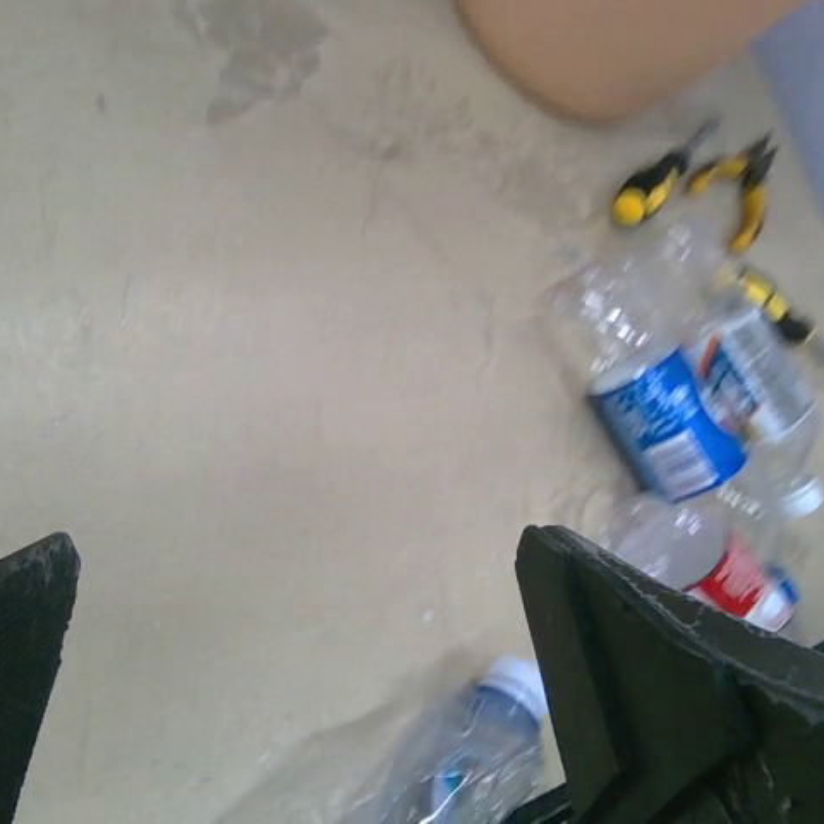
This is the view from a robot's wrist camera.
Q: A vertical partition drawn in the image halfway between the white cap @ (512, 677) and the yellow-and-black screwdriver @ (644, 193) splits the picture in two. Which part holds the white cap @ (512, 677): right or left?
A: left
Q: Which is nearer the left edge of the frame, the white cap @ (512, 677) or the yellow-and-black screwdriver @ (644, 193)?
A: the white cap
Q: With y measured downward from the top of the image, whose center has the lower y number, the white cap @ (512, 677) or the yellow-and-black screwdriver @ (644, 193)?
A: the yellow-and-black screwdriver
